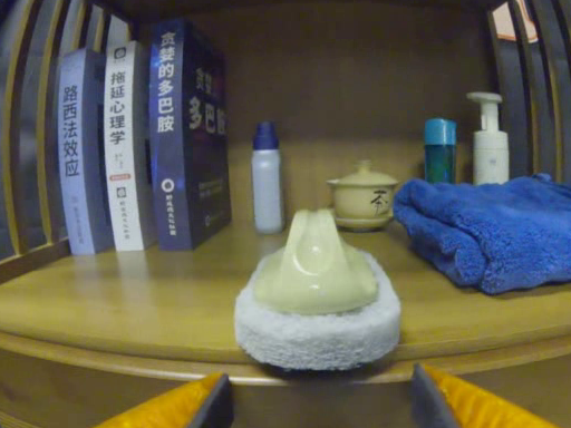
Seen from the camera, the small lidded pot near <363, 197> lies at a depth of 37 cm.
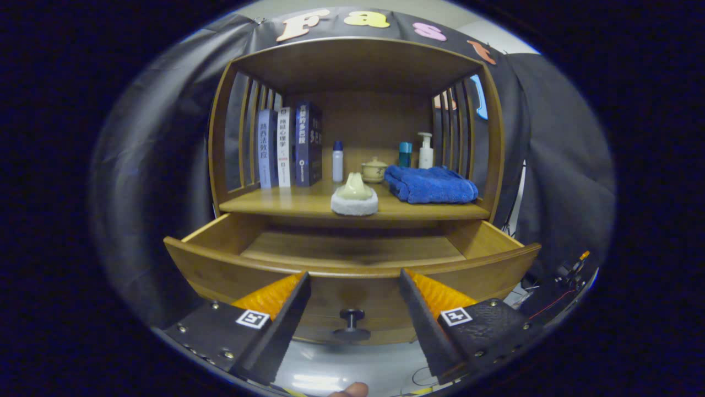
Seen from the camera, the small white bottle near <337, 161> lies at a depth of 50 cm.
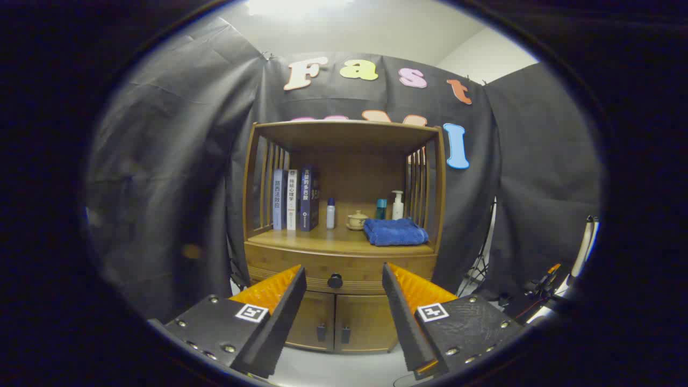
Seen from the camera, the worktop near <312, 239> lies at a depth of 52 cm.
